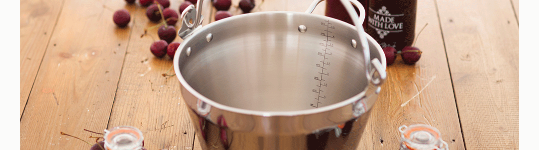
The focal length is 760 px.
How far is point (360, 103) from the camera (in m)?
0.90
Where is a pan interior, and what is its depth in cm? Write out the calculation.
Pixel: (274, 62)
Opposite edges: (180, 60), (364, 65)
Size in pixels = √((364 - 180)² + (65 - 60)²) = 184 px
Physical size ≈ 26.4 cm
Distance = focal length × physical size / size in pixels = 760 × 26.4 / 184 = 109.0 cm
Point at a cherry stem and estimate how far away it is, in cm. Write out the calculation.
Pixel: (75, 137)
Opposite edges: (60, 131), (93, 144)
Size in pixels = √((93 - 60)² + (144 - 131)²) = 35 px
Physical size ≈ 4.9 cm
Distance = focal length × physical size / size in pixels = 760 × 4.9 / 35 = 106.4 cm
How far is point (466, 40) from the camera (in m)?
1.32
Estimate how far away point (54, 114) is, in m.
1.15
